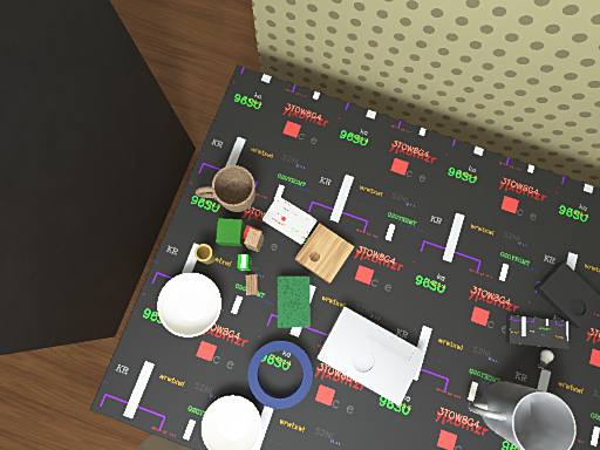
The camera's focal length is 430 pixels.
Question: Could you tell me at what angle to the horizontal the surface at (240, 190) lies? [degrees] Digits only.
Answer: 0

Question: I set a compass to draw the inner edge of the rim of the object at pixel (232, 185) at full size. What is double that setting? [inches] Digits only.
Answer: 2.5

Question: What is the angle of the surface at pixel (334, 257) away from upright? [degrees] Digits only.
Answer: 90

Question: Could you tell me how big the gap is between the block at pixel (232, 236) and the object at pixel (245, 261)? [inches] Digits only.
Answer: 0.8

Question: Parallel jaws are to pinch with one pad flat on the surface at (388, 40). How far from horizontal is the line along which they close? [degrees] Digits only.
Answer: 0

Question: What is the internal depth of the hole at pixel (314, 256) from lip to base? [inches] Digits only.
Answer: 0.5

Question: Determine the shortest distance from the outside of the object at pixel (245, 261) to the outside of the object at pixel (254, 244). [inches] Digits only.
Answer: 0.6

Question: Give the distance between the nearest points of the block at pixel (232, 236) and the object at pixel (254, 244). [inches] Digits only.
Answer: 0.4

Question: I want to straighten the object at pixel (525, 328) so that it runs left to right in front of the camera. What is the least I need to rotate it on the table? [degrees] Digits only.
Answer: 6

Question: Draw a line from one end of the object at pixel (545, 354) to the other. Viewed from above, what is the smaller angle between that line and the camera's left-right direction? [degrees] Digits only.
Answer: 57

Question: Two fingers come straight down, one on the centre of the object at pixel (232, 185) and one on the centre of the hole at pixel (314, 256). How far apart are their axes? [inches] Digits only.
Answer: 7.1

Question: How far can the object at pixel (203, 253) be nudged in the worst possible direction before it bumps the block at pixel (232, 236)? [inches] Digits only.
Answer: 0.5

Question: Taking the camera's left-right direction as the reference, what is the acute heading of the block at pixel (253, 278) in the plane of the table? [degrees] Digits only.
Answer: 87

